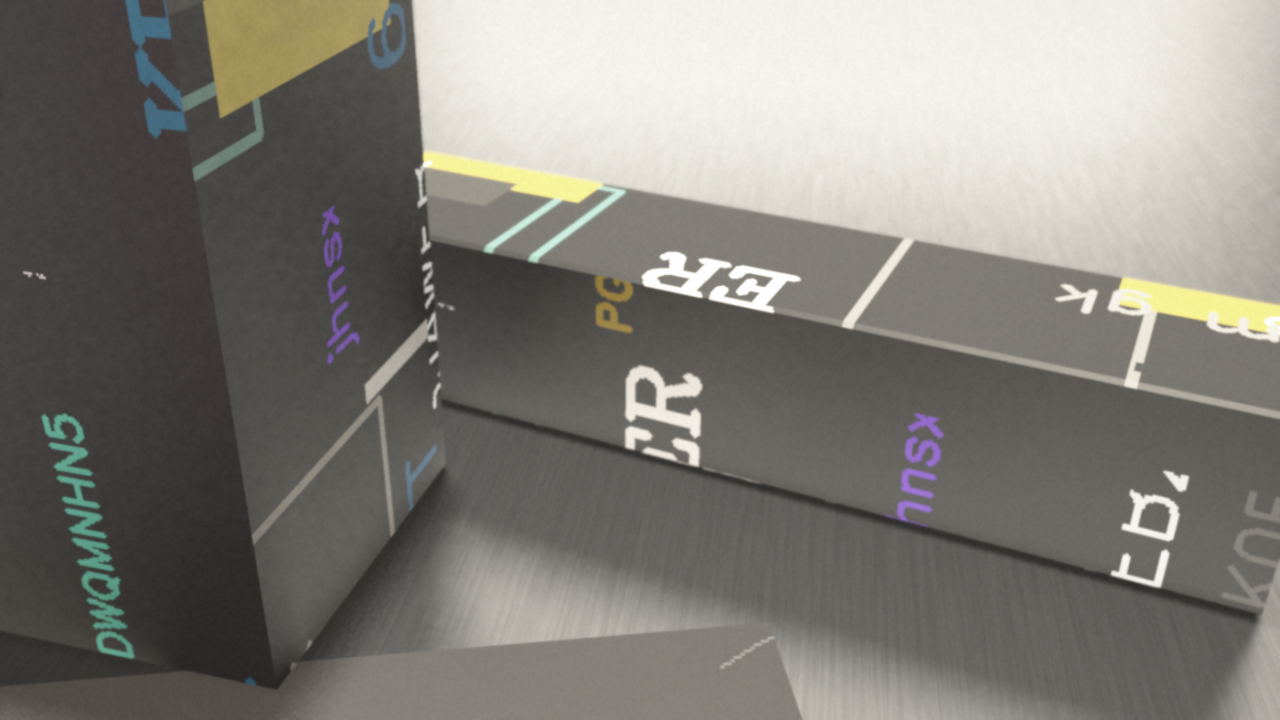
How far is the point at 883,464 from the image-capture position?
0.757 ft

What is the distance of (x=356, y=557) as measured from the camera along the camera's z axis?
21.5 cm

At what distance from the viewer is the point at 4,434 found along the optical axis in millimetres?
184

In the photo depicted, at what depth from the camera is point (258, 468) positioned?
0.588 feet

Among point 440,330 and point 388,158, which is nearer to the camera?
point 388,158

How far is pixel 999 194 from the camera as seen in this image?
0.380 metres

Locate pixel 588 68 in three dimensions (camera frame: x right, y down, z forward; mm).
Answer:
(-20, -110, 491)

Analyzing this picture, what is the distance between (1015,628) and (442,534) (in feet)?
0.325

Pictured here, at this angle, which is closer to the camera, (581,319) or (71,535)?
(71,535)

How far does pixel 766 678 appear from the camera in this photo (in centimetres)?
19.8

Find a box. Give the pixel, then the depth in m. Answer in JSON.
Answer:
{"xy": [872, 372], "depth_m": 0.224}

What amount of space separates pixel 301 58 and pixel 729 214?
0.110 metres

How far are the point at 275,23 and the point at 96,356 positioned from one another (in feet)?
0.165

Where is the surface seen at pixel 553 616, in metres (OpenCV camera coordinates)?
(-0.014, 0.042, 0.211)

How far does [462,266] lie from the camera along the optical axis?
253 millimetres

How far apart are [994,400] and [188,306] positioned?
0.421 ft

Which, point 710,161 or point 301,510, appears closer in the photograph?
point 301,510

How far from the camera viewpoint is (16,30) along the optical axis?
0.499ft
